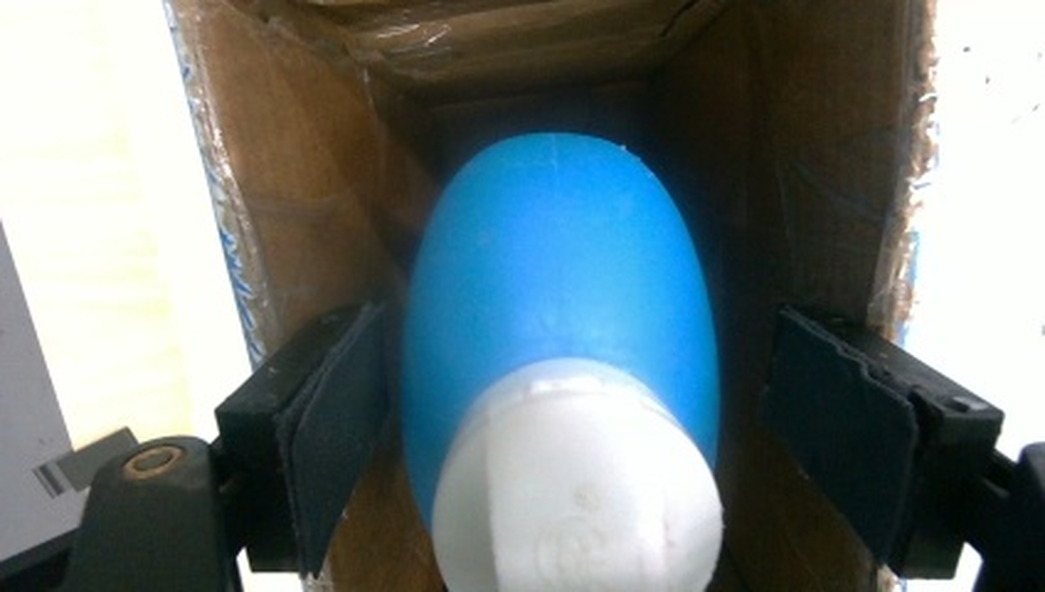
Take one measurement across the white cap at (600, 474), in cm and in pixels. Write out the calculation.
Actual size ≈ 2.6 cm
Edge pixels: (442, 474), (711, 474)
Size in the image = 711 - 442 = 269 px
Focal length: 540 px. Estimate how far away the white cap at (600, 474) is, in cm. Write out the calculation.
Distance = focal length · actual size / size in the image = 540 · 2.6 / 269 = 5.2 cm
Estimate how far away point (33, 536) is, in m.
0.303
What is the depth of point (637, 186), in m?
0.079
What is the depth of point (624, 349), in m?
0.067
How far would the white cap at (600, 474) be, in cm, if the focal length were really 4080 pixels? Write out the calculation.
Distance = focal length · actual size / size in the image = 4080 · 2.6 / 269 = 39.4 cm
